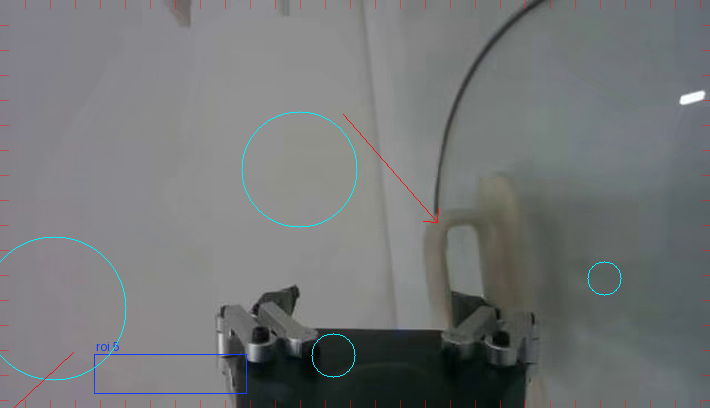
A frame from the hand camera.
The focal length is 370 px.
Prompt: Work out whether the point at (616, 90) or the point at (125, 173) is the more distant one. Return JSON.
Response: {"value": "point at (125, 173)"}

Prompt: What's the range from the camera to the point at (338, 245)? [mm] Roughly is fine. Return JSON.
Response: {"value_mm": 527}

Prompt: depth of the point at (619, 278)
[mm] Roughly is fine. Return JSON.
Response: {"value_mm": 168}

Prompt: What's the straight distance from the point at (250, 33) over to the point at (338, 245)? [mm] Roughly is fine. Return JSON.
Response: {"value_mm": 326}

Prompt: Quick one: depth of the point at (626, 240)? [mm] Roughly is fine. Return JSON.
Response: {"value_mm": 162}

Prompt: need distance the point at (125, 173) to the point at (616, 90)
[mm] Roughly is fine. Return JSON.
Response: {"value_mm": 536}

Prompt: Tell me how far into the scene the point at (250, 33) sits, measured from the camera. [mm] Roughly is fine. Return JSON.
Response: {"value_mm": 515}

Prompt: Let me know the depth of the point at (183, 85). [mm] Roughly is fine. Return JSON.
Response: {"value_mm": 499}

